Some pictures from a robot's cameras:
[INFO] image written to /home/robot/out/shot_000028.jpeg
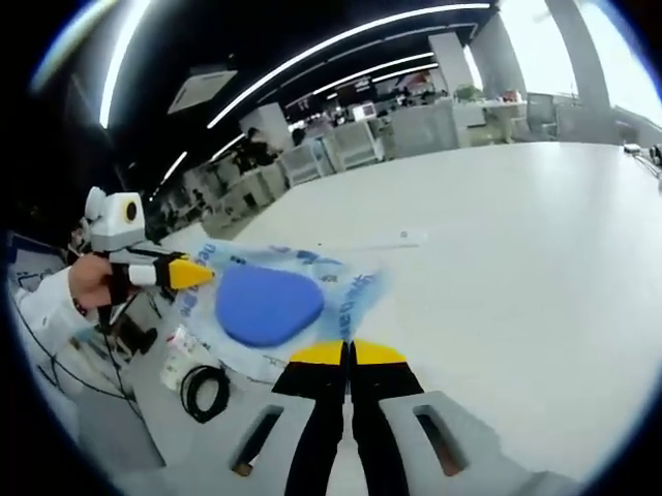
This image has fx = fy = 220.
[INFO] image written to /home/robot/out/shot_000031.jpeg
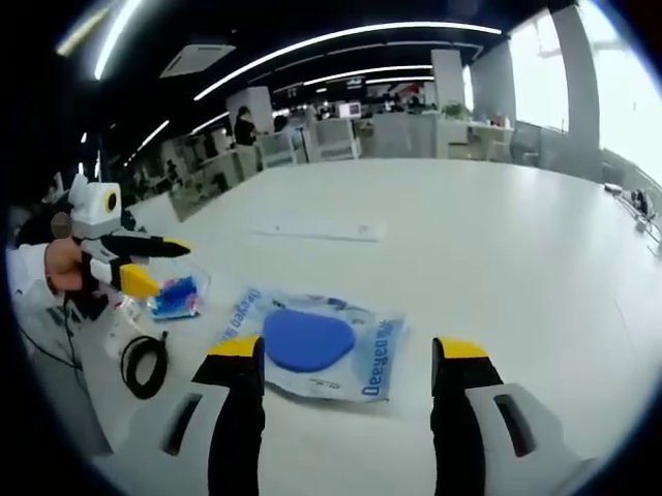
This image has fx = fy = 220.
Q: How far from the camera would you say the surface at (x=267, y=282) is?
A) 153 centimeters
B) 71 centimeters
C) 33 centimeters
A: C)
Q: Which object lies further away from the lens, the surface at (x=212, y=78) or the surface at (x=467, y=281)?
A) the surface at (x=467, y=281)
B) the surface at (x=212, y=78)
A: B)
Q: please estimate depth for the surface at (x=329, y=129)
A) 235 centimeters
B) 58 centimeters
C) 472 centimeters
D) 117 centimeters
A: A)
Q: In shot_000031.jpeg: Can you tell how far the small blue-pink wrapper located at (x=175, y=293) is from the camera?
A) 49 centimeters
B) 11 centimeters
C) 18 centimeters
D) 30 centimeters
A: D)
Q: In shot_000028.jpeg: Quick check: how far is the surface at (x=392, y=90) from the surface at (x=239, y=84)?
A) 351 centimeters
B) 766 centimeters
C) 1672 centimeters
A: A)
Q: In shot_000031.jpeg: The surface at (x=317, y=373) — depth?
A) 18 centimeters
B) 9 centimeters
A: A)
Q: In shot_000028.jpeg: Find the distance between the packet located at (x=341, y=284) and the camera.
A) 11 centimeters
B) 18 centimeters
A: B)
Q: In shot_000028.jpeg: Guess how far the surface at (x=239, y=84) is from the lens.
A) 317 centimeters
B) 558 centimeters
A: A)
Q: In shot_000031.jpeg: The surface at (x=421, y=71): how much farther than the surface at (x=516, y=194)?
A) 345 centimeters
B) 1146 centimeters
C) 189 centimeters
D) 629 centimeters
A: A)
